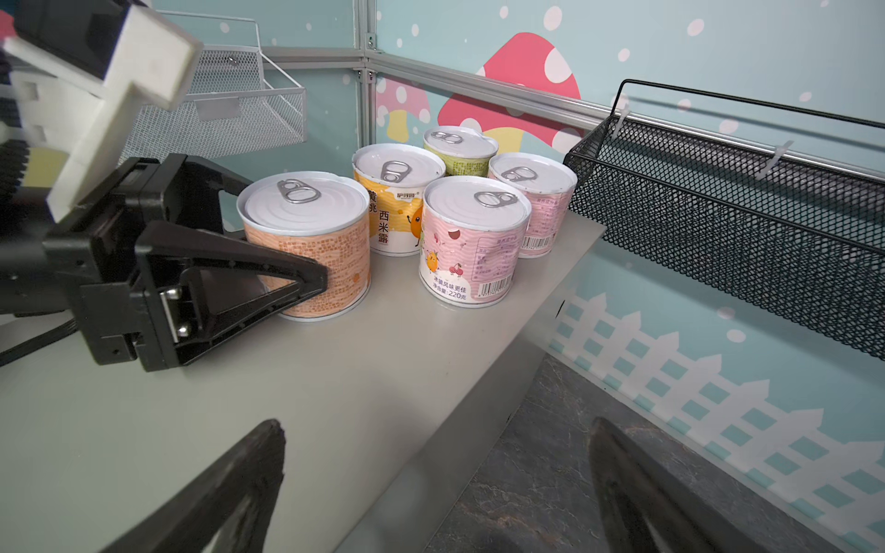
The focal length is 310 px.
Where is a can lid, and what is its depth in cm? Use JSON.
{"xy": [302, 202], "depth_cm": 19.0}
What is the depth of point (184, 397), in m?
0.154
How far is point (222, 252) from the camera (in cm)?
14.3
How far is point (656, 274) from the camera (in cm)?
50.4
